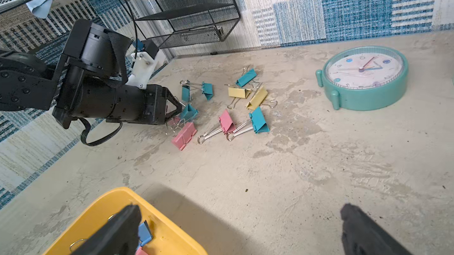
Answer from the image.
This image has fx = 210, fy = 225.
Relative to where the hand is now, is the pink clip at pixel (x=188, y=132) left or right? Left.
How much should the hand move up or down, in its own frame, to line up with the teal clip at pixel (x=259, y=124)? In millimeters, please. 121 mm down.
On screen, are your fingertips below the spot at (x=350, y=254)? Nope.
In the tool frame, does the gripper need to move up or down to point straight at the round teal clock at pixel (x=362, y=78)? Down.
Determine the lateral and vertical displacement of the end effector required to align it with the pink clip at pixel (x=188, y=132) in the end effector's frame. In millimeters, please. 111 mm left, then 168 mm down.
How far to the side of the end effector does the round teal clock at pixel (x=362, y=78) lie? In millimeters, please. 196 mm right.
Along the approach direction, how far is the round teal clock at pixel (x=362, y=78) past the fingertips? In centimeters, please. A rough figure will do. 26 cm.
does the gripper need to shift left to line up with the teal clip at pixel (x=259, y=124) Nope.
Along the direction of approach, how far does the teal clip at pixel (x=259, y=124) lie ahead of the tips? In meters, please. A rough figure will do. 0.26 m.
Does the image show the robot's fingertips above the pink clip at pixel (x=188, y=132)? Nope.
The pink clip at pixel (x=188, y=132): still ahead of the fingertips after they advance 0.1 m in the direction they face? Yep.
